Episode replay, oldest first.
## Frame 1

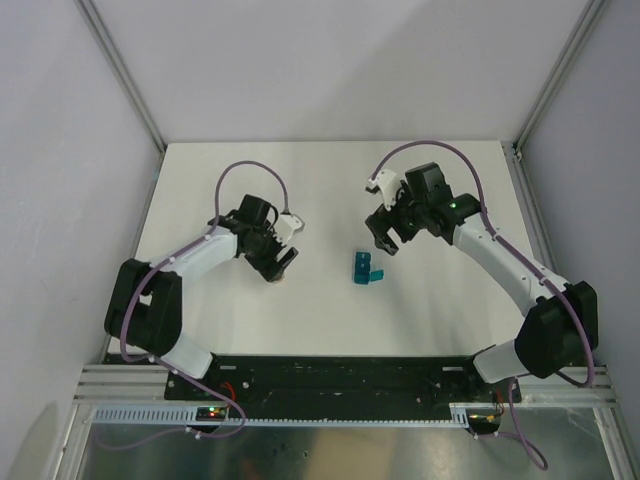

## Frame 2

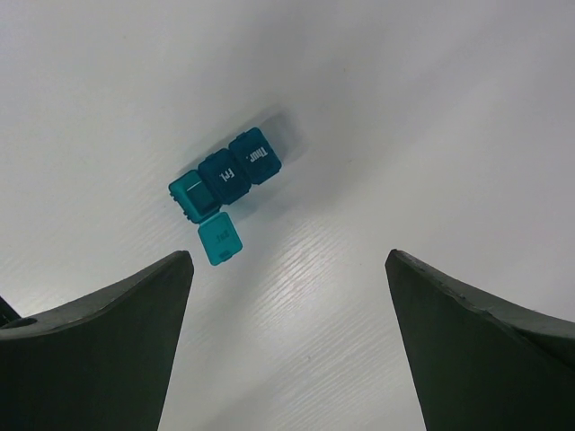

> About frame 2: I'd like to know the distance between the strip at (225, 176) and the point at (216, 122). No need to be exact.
5 cm
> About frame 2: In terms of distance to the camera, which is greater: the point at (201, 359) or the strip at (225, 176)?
the point at (201, 359)
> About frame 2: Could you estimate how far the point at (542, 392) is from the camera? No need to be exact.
6 cm
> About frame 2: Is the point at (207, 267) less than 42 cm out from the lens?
yes
